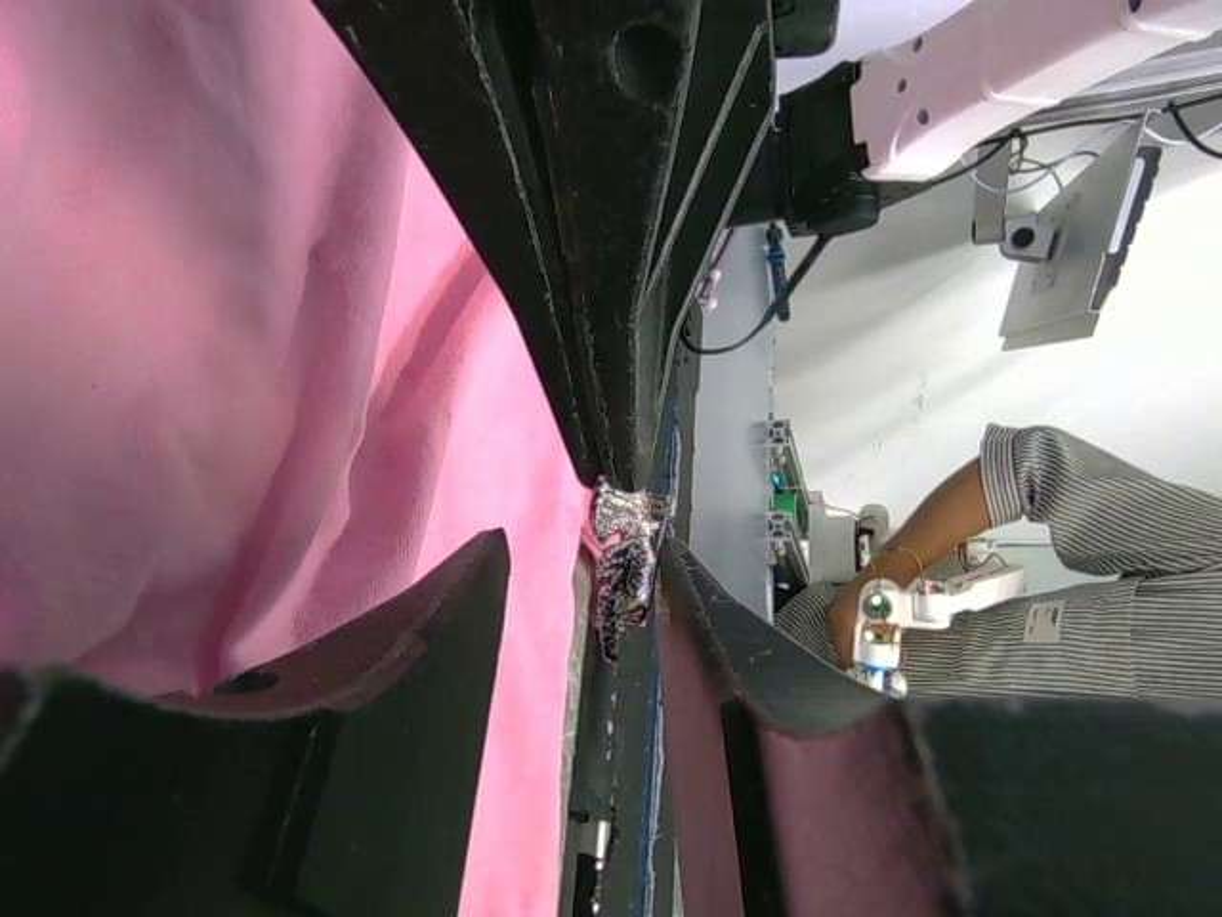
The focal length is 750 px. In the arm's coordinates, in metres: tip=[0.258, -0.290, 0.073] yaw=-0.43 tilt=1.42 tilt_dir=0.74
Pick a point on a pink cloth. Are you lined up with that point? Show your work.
Pink cloth: pixel (273, 402)
Going straight down, the gripper lands at: (368, 561)
Offset right in the image ≈ -0.026 m
Offset up in the image ≈ 0.031 m
Image right, in the arm's axes = (cos(yaw), sin(yaw)) = (cos(-0.43), sin(-0.43)) = (0.909, -0.417)
Image up, in the arm's axes = (-sin(yaw), cos(yaw)) = (0.417, 0.909)
Move = offset right × image right + offset up × image up = -0.026 × (0.909, -0.417) + 0.031 × (0.417, 0.909) = (-0.011, 0.039) m
Goal = tip + move = (0.258, -0.290) + (-0.011, 0.039) = (0.247, -0.251) m
Distance to move = √((-0.011)² + 0.039²) = 0.041 m
Lined up (within 0.02 m)? 0.041 ≥ 0.02, so no
